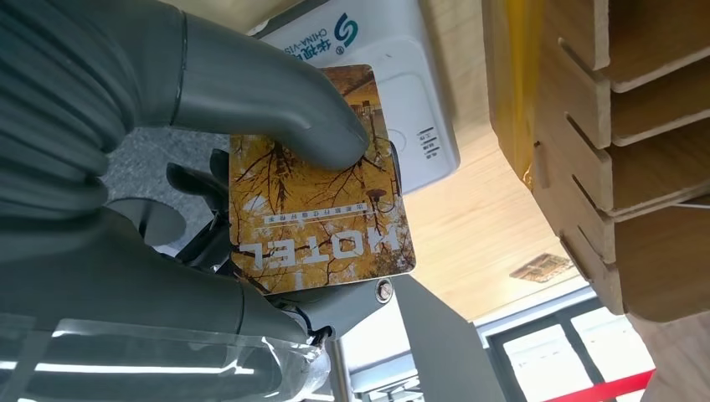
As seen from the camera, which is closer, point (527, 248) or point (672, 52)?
point (672, 52)

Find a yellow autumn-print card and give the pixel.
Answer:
[322, 193]

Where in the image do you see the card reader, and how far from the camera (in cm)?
[393, 75], 16.4 cm

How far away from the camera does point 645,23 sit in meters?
0.112

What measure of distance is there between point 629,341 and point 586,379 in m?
0.447

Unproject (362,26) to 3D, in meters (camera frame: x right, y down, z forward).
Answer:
(0.003, -0.076, 0.152)

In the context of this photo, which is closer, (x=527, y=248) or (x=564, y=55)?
(x=564, y=55)

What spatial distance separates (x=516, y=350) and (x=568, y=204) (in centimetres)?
344.3

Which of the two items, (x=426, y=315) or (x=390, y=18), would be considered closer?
(x=390, y=18)

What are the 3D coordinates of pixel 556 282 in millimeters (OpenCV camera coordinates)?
(276, 105, 488)

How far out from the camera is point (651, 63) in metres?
0.104

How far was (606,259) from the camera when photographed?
13.7 cm

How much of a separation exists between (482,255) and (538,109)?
0.253 m

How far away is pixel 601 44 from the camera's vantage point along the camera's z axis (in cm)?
9.8

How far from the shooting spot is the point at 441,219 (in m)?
0.309

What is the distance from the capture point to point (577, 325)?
2926 mm

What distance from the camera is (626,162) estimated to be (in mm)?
133

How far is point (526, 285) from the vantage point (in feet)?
1.555

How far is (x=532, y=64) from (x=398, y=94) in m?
0.057
